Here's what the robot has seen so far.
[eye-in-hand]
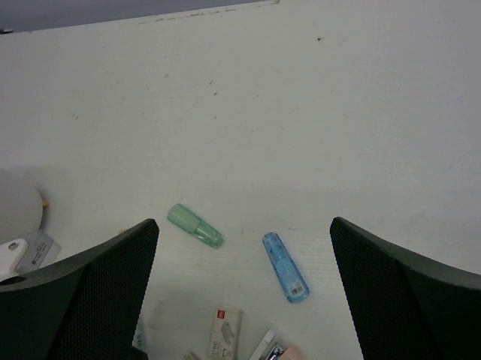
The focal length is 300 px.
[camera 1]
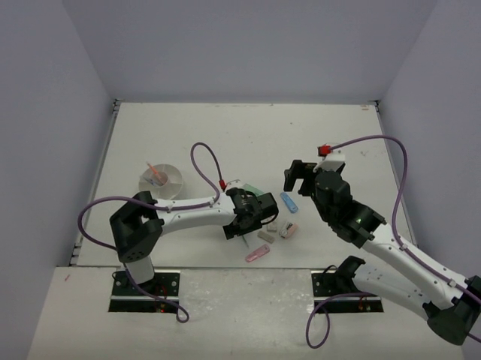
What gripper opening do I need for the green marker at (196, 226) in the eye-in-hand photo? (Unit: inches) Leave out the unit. 1.0
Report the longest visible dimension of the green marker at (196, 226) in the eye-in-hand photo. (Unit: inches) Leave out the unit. 3.3
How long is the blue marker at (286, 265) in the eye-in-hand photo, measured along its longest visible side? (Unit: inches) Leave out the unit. 3.4
